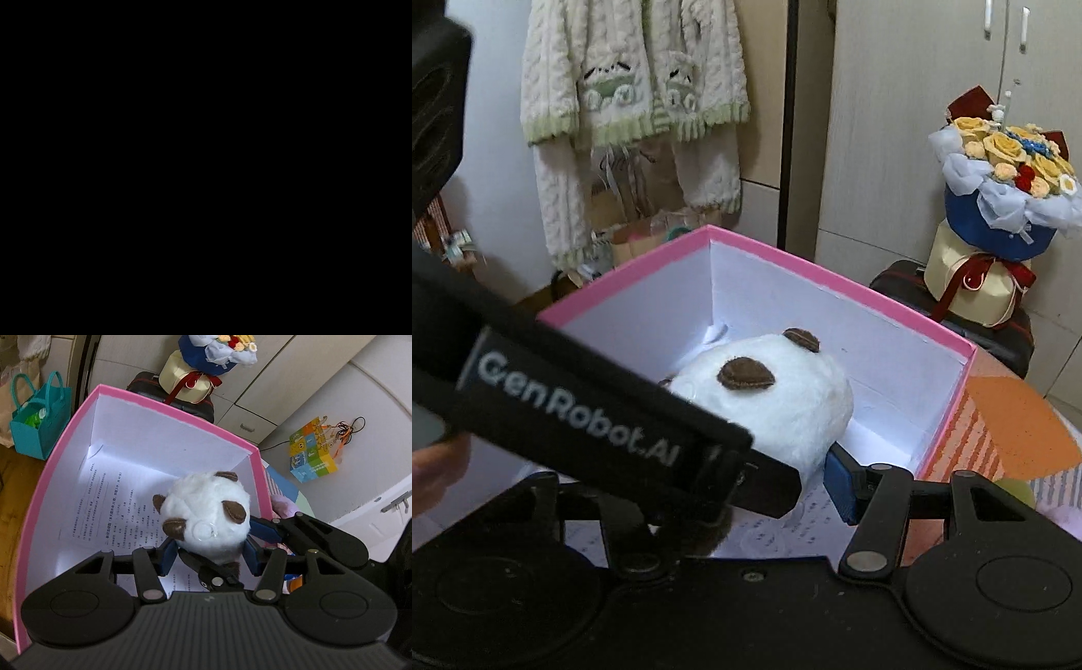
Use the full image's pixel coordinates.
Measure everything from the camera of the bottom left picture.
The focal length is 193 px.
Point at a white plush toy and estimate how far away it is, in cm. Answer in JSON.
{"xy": [206, 510], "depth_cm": 12.8}
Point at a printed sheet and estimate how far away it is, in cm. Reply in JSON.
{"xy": [111, 503], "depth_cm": 21.3}
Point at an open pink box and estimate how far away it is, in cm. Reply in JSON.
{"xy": [165, 408], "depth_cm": 18.2}
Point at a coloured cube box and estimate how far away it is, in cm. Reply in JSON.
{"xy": [313, 451], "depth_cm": 70.9}
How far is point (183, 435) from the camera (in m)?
0.213
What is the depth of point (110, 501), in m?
0.213
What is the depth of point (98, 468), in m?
0.219
